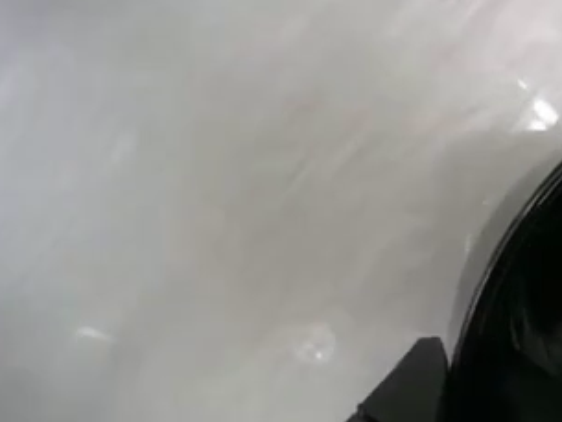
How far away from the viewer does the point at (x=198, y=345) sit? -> 19.9 centimeters
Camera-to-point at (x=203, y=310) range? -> 19.8 centimeters
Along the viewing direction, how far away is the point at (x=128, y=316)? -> 20.3 centimeters
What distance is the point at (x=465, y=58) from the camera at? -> 17.3 centimeters
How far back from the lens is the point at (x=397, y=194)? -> 18.1 centimeters
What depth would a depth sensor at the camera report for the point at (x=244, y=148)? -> 19.0 centimeters
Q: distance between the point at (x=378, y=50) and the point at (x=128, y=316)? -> 11.5 centimeters
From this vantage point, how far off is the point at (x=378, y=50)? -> 17.9 centimeters
